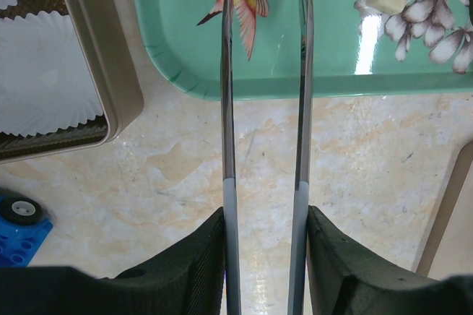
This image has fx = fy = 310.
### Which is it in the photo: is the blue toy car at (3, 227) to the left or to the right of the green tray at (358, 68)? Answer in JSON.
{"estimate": "left"}

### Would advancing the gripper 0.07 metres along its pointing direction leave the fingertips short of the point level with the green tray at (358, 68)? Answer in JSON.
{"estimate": true}

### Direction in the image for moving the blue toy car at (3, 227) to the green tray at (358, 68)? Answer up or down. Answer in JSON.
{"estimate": "up"}

